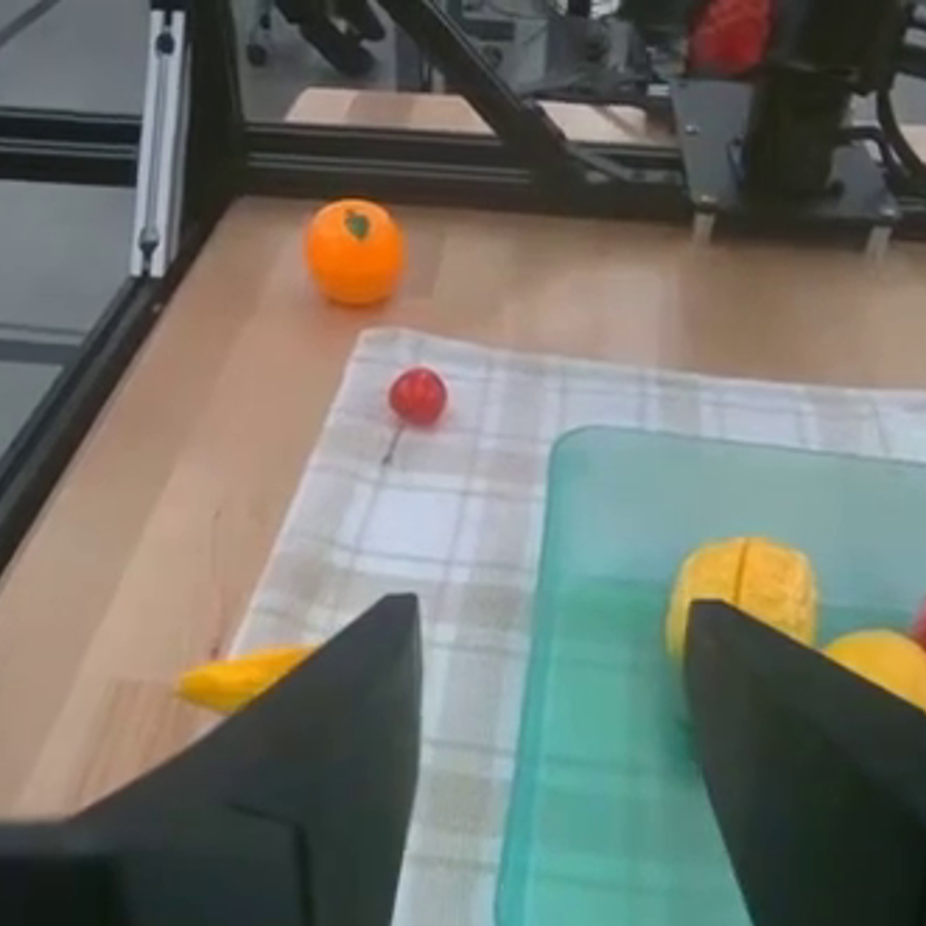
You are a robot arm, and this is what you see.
Input: in this photo, which way does the yellow corn at (745,572) have to slide to end up at the checked cloth at (423,527): right or left? Format: JSON
Output: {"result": "left"}
Input: Relative position in the image: is the orange fruit at (353,233) right or left of the yellow corn at (745,572)? Format: JSON
Output: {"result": "left"}
Input: Assuming the yellow corn at (745,572) stays put, should the orange fruit at (353,233) be carried down or up in the picture to reach it? Format: JSON
Output: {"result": "down"}
